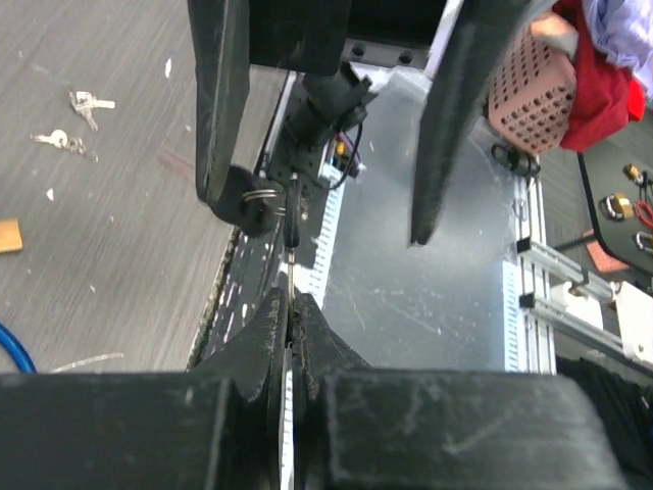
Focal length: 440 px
1. What distance separates the spot at pixel column 610, row 336 from the camera (inches)?
33.3 in
2. Judging by depth only, is the spot at pixel column 266, row 133 nearer to the viewer than the spot at pixel column 149, row 294? True or false?
false
3. What distance separates the spot at pixel column 123, row 65 from the camera (inches)?
20.7 in
4. What's the 3D distance the spot at pixel column 414, row 295 to the spot at pixel column 266, row 133 (inches)?
12.3 in
5. Work out how far the spot at pixel column 100, row 38 is from the camera's viewpoint. [inches]
20.5 in
6. Which of the spot at pixel column 216, row 111 or the spot at pixel column 414, row 295 is the shorter distance from the camera?
the spot at pixel column 216, row 111
7. Between the spot at pixel column 216, row 111 and the spot at pixel column 610, row 336, how far is it (inches)?
36.5 in
